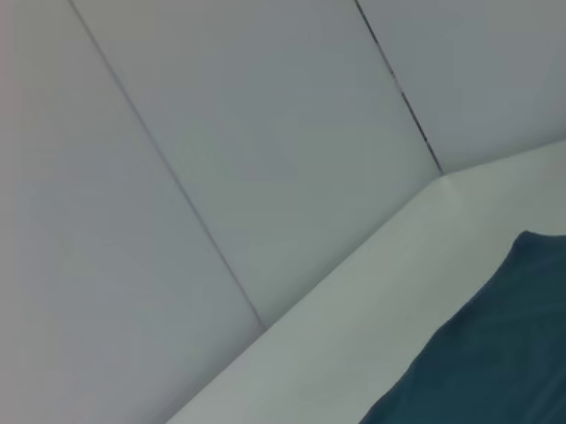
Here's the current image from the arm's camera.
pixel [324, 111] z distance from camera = 1231 mm
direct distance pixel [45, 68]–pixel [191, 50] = 197 mm
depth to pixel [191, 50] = 1107 mm
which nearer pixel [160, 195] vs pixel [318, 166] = pixel [160, 195]
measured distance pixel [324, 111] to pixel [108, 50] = 325 mm
